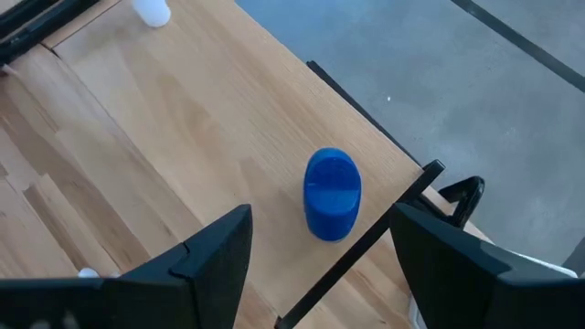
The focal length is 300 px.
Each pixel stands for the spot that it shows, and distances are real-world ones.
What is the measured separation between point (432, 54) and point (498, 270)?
1.667 meters

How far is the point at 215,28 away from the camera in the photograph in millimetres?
349

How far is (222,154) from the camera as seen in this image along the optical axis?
12.11 inches

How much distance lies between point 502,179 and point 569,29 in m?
0.920

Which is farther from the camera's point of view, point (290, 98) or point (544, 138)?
point (544, 138)

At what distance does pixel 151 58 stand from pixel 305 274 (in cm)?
29.2

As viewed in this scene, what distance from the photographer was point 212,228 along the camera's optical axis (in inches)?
3.28

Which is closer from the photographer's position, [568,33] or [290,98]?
[290,98]

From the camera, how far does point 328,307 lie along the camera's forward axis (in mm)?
405

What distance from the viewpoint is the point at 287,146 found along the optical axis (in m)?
0.309

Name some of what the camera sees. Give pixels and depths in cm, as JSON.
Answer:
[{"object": "blue jar", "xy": [331, 194], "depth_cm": 20.3}]

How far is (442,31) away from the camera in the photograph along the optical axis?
1.523 meters

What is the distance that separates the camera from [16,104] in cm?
48.6

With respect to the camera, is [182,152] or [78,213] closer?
[182,152]

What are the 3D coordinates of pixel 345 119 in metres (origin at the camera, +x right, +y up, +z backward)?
(0.050, 0.048, -0.316)

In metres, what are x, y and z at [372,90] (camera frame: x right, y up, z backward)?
(0.360, 0.365, -1.446)

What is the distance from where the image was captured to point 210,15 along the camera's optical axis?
35.4cm

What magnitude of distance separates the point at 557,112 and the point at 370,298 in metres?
1.552
